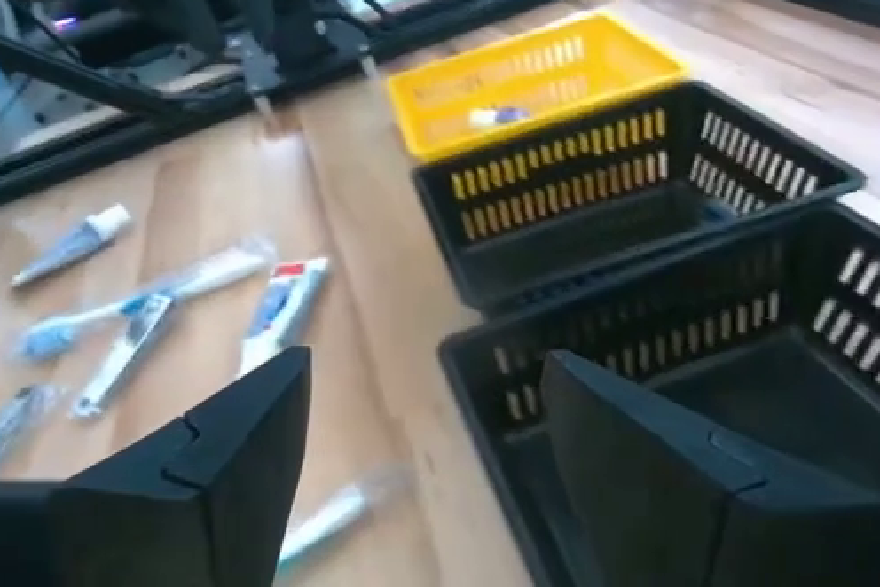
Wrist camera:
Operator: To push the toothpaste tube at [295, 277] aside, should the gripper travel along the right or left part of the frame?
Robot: Left.
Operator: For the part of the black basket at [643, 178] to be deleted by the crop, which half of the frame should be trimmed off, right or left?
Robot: Right.
